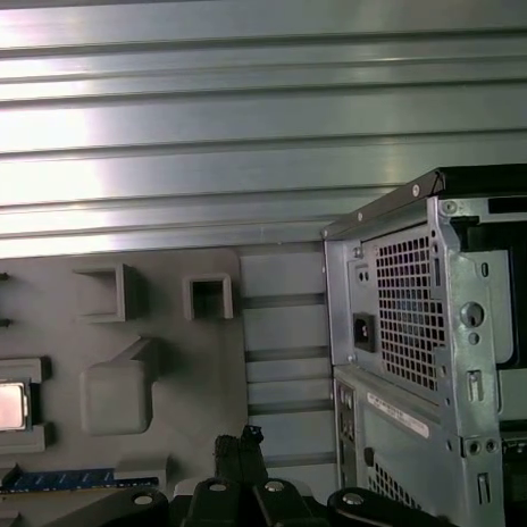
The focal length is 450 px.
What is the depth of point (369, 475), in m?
0.264
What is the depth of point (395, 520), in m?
0.091
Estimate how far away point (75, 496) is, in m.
0.324
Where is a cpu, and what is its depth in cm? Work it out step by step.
Location: (1, 404)
Edge pixels: (3, 382), (3, 431)
Apparent span = 431 - 382 = 49 px
Actual span ≈ 3.4 cm
Distance = focal length * actual span / apparent span = 450 * 3.4 / 49 = 31.2 cm
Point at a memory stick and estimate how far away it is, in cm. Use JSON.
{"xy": [63, 481], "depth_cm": 31.1}
